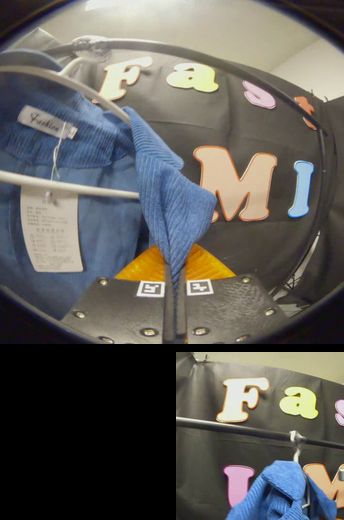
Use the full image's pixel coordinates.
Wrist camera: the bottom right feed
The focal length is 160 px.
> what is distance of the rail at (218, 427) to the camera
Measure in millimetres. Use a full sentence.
Relative to the camera, the rail at (218, 427) sits at a depth of 282 mm.
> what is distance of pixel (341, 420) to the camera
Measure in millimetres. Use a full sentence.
Relative to the camera, pixel (341, 420) sits at a depth of 883 mm.
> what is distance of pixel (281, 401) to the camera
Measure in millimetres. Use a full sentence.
Relative to the camera, pixel (281, 401) sits at a depth of 869 mm.
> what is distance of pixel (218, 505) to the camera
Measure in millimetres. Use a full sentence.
Relative to the camera, pixel (218, 505) sits at a depth of 648 mm.
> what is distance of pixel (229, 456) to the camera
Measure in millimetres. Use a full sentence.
Relative to the camera, pixel (229, 456) sits at a depth of 740 mm.
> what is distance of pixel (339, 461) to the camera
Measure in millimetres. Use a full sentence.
Relative to the camera, pixel (339, 461) sits at a depth of 782 mm.
